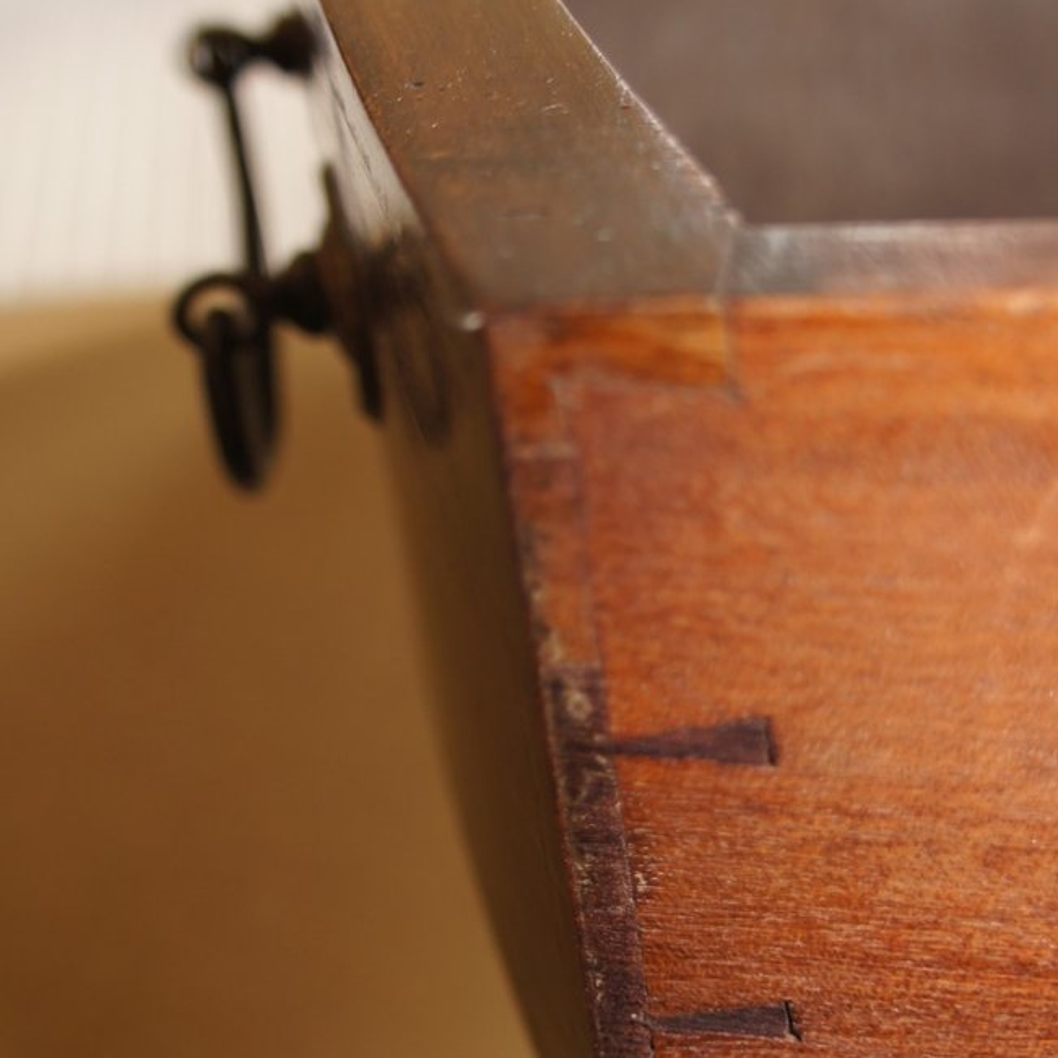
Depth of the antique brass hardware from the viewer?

271 mm.

